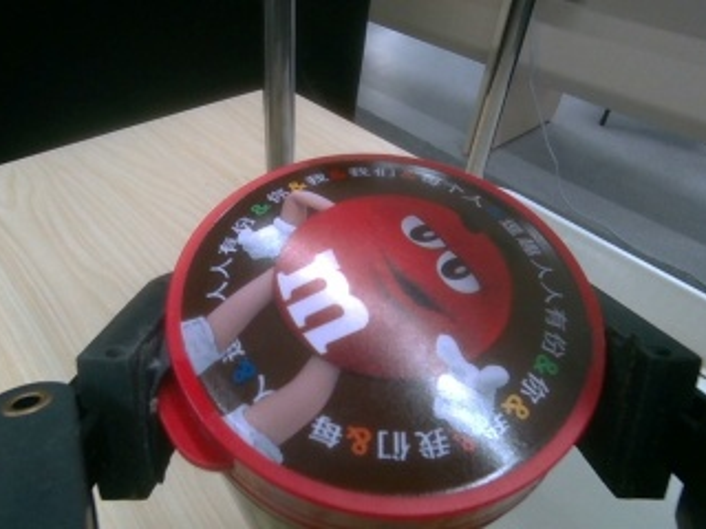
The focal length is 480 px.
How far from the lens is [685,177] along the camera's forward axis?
1831 millimetres

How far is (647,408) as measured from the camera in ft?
0.240

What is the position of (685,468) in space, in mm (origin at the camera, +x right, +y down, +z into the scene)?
(48, 30, 73)

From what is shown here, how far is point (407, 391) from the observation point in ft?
0.224

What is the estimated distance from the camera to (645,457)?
0.076m

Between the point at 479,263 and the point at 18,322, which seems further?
the point at 18,322

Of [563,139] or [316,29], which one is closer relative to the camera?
[316,29]

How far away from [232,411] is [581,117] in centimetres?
238.3

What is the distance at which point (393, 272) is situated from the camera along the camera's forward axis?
81mm

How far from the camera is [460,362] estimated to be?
0.072 m

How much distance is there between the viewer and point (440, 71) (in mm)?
2351

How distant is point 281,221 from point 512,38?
0.262m

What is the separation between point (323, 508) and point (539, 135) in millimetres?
2124

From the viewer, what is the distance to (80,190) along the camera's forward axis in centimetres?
42.6

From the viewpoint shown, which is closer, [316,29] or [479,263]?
[479,263]

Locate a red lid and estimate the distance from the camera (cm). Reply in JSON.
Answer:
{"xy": [382, 331], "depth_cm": 7.3}

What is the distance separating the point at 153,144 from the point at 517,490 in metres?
0.518

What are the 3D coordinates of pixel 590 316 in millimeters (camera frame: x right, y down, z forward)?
(38, 8, 79)
